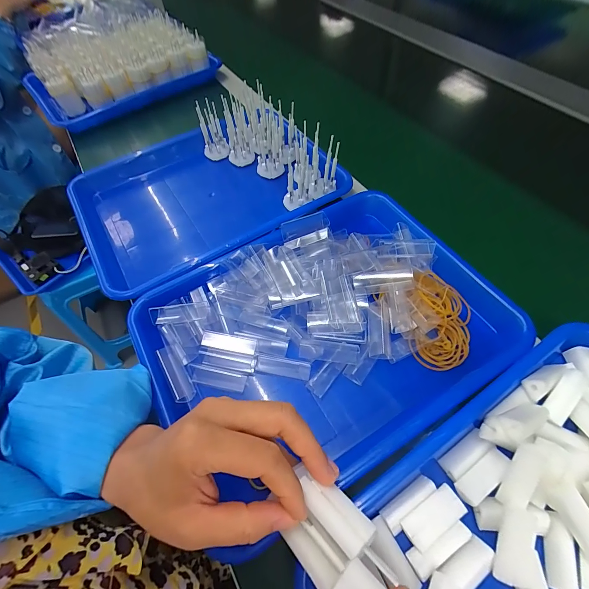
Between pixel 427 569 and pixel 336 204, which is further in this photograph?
pixel 336 204

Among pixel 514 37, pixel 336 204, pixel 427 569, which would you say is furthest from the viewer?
pixel 514 37

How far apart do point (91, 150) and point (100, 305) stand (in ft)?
2.963

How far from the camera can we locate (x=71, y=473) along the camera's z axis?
18.3cm

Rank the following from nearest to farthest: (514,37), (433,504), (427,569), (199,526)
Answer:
1. (199,526)
2. (427,569)
3. (433,504)
4. (514,37)

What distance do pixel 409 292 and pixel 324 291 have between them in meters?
0.094

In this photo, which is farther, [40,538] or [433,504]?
[433,504]

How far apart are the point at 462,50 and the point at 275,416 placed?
125.7 centimetres

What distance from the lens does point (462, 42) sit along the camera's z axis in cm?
95.2

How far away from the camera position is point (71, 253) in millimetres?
844

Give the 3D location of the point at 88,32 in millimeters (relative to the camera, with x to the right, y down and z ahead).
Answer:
(-457, -583, 673)

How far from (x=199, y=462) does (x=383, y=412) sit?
0.576 feet

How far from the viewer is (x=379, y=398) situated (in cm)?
27.8

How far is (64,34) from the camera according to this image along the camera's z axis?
670 millimetres

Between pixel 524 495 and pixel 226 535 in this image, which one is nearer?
pixel 226 535

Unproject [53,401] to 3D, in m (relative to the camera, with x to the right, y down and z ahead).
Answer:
(-0.170, 0.075, 0.213)

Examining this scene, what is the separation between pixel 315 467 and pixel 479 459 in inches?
5.78

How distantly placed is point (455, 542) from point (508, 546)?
0.111 feet

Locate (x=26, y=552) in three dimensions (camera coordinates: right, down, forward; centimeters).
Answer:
(-13.6, 13.1, 15.4)

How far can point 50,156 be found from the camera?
91.9cm

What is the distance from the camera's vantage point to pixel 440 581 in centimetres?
19.1

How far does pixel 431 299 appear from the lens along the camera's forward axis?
11.89 inches

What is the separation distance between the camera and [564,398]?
242 millimetres
